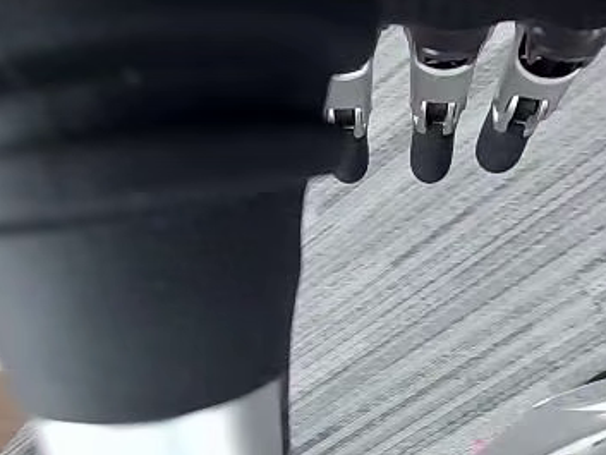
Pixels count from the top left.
[request] Depth estimate for the surface at (424, 139), please. No need to be exact. Answer in a sentence.
[reply] Along the camera's viewing axis, the surface at (424, 139) is 0.20 metres out.
[request] Report the point-to-point distance between the surface at (402, 375) and the surface at (424, 139). No need to be exact. Answer in a sentence.
[reply] As the crow flies, the surface at (402, 375) to the surface at (424, 139) is 0.48 metres.
[request] how far away is the surface at (74, 392) from the camera in this shot
No need to be exact. Answer in a sentence.
[reply] Looking through the camera, the surface at (74, 392) is about 0.05 metres away.
[request] Estimate depth: the surface at (301, 303). No need to be exact. Answer in a sentence.
[reply] In this image, the depth of the surface at (301, 303) is roughly 0.71 metres.
[request] Can you tell me whether the surface at (155, 163) or the surface at (402, 375) is closer to the camera? Answer in a sentence.
[reply] The nearer to the camera, of the surface at (155, 163) and the surface at (402, 375), is the surface at (155, 163).
